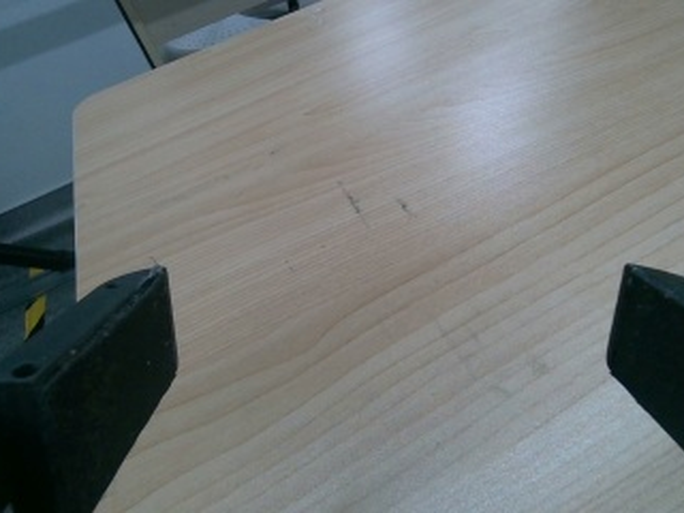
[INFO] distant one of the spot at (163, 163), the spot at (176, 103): the spot at (176, 103)
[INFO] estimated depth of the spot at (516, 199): 21.8 cm
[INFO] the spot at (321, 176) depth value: 26.2 cm
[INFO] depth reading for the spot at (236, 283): 22.2 cm
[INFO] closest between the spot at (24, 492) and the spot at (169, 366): the spot at (24, 492)
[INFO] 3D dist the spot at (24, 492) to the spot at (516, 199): 20.9 cm
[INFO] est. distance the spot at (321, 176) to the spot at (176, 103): 17.2 cm
